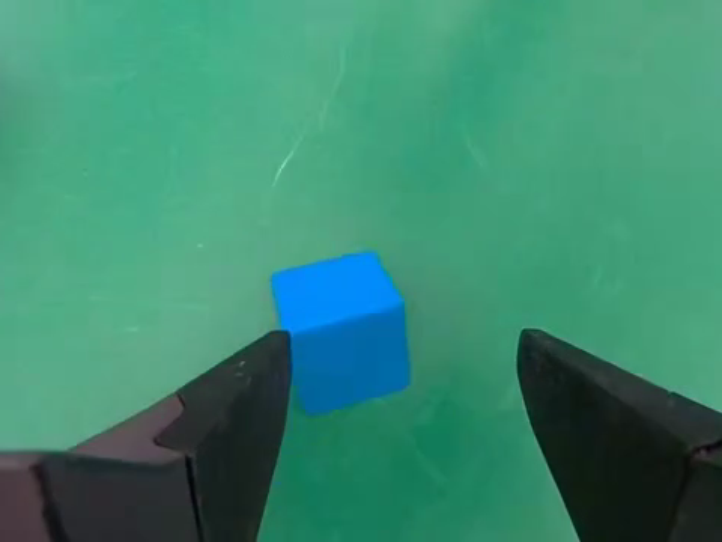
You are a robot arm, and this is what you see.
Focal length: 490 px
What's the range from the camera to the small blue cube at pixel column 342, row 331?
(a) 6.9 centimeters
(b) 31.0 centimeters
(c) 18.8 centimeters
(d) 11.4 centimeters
d
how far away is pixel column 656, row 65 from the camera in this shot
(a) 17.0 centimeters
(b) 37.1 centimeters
a
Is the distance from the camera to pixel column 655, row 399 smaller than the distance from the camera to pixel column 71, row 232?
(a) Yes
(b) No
a
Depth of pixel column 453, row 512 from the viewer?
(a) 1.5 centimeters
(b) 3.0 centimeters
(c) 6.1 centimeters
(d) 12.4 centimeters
d
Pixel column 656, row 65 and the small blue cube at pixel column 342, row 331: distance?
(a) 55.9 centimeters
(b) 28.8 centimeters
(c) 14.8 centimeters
c
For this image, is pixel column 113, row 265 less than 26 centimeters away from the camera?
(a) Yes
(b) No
a
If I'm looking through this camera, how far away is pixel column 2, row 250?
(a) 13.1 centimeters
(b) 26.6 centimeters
a
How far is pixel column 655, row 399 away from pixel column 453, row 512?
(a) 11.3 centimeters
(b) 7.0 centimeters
b
